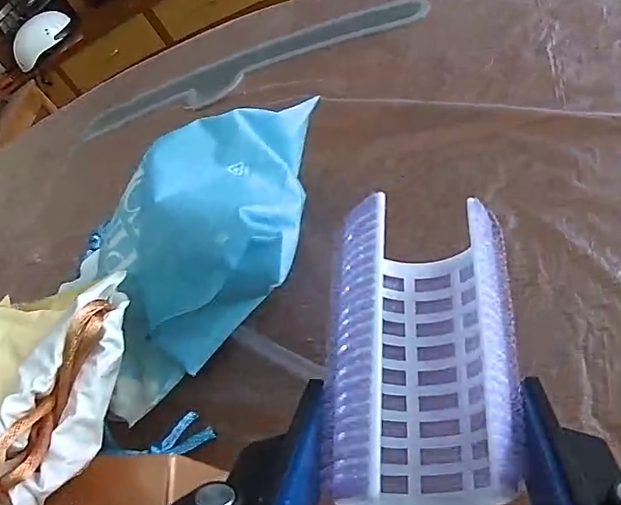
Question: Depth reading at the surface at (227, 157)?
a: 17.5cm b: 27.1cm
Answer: a

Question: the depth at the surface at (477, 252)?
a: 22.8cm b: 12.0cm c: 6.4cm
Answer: b

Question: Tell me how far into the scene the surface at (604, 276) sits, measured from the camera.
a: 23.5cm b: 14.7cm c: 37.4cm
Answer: b

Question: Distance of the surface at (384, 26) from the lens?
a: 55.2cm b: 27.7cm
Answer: b

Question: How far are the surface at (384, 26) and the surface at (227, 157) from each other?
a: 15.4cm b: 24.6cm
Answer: a

